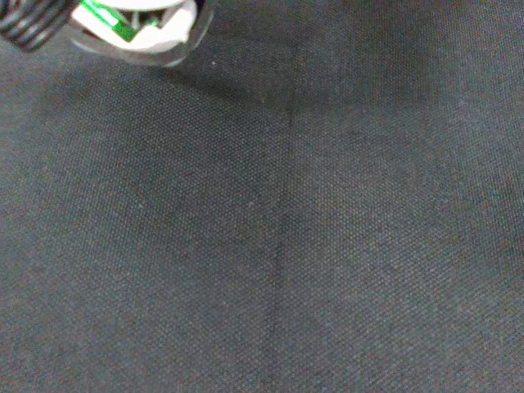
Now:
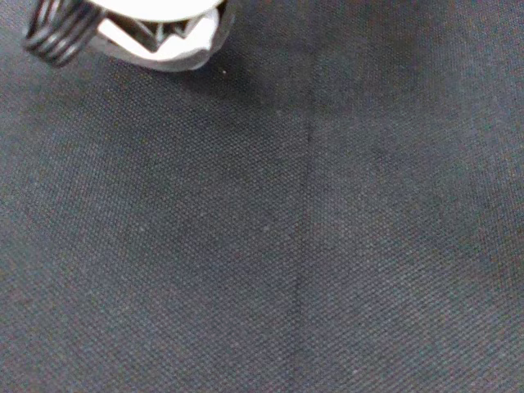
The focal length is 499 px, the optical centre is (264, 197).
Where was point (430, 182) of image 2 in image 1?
[399, 160]
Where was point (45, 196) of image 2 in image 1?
[54, 178]
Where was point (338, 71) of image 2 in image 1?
[318, 61]
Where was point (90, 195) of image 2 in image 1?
[94, 176]
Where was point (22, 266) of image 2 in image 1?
[36, 239]
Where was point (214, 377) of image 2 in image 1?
[205, 330]
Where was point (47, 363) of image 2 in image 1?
[60, 321]
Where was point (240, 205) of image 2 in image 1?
[227, 184]
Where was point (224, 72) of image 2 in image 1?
[214, 63]
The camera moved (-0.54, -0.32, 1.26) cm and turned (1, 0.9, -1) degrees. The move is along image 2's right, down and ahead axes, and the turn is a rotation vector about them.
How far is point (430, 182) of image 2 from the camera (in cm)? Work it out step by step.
Match in image 1: (399, 160)
Lens distortion: small
Without the rotation = (399, 160) rotated by (-1, -0.9, 1) degrees = (391, 171)
Shift in x = 391 - 430 = -39 px
Pixels from centre = 391 - 264 = 127 px
Depth = (focal length · move right - pixels from centre · move ahead) / shift = (499 · (-0.54) - 127 · 1.26) / (-39) = (-269.46 - 160.02) / (-39) = -429.48 / (-39) = 11.0 cm
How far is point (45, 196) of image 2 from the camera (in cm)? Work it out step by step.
Match in image 1: (54, 178)
Lens distortion: small
Without the rotation = (54, 178) rotated by (-1, -0.9, 1) degrees = (45, 183)
Shift in y = 183 - 196 = -13 px
Pixels from centre = 183 - 197 = -14 px
Depth = (focal length · move down - pixels from centre · move ahead) / shift = (499 · (-0.32) - (-14) · 1.26) / (-13) = (-159.68 - (-17.64)) / (-13) = -142.04 / (-13) = 10.9 cm
